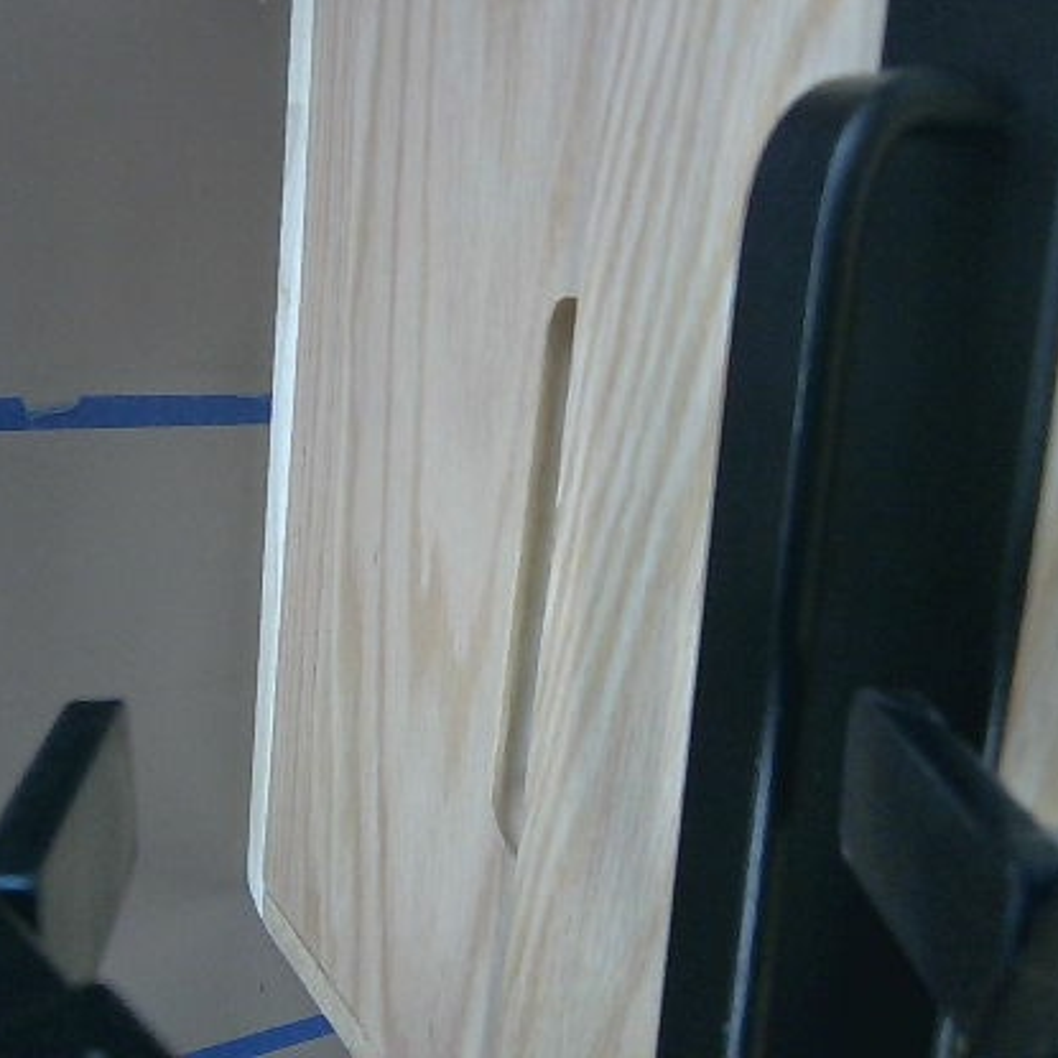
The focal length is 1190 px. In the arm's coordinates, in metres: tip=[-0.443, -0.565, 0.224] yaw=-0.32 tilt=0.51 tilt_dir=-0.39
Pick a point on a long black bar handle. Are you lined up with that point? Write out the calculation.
Long black bar handle: at (753, 574)
Spot straight below the gripper: (80, 417)
Offset right in the image ~ 0.028 m
Offset up in the image ~ 0.024 m, after correcting for the viewing angle (in raw pixels, the point is below the landing spot)
Image right, in the arm's axes = (cos(yaw), sin(yaw)) = (cos(-0.32), sin(-0.32)) = (0.949, -0.315)
Image up, in the arm's axes = (-sin(yaw), cos(yaw)) = (0.315, 0.949)
Move = offset right * image right + offset up * image up = 0.028 * (0.949, -0.315) + 0.024 * (0.315, 0.949) = (0.034, 0.014) m
Goal = tip + move = (-0.443, -0.565) + (0.034, 0.014) = (-0.409, -0.551) m
Distance to move = sqrt(0.034**2 + 0.014**2) = 0.037 m
Lined up (within 0.02 m)? 0.037 >= 0.02, so no
